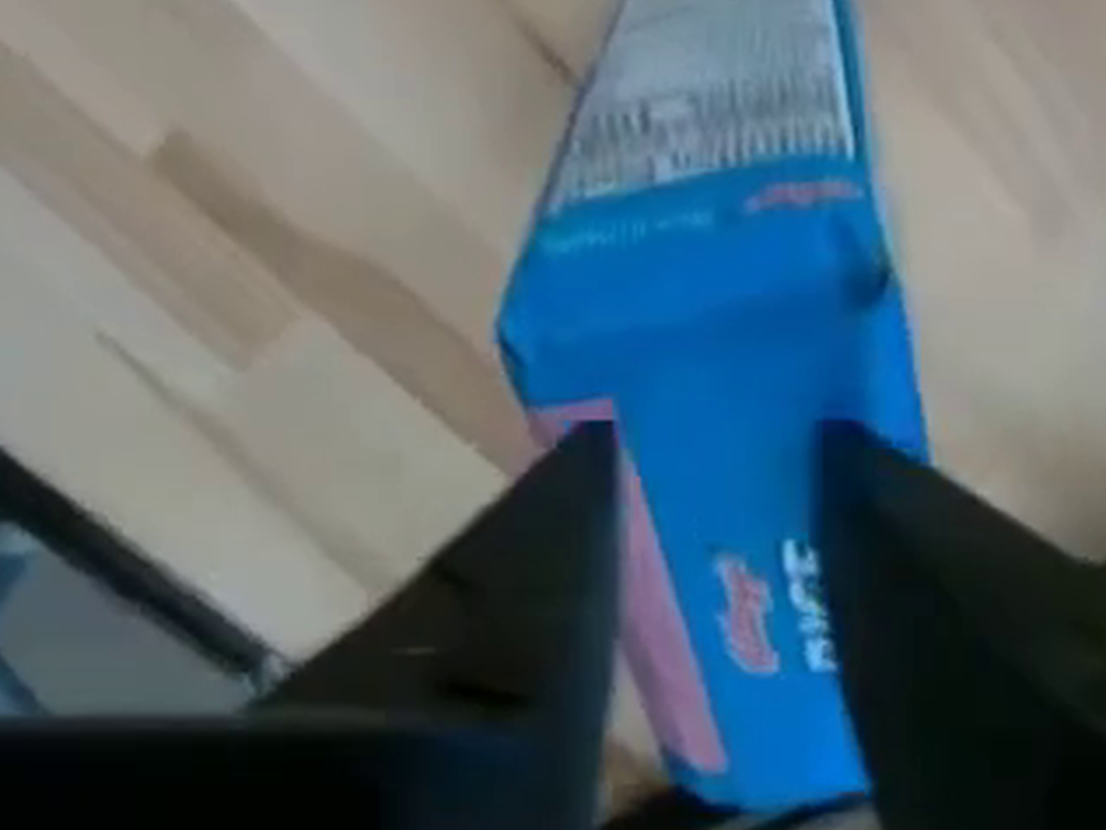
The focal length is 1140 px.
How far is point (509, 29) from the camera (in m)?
0.220
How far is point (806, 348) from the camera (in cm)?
10.6
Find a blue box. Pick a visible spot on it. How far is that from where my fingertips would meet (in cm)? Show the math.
Where the fingertips would meet: pixel (742, 482), depth ≈ 10.9 cm
Blue box: pixel (712, 330), depth ≈ 10.7 cm
Forward = object depth − fingertip depth = 10.7 − 10.9 = -0.2 cm
Right of the fingertips ≈ -0.3 cm
Down from the fingertips ≈ -1.5 cm
Total distance = √(forward² + right² + down²) = √((-0.2)² + (-0.3)² + (-1.5)²) = 1.5 cm
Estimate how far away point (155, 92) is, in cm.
23.4
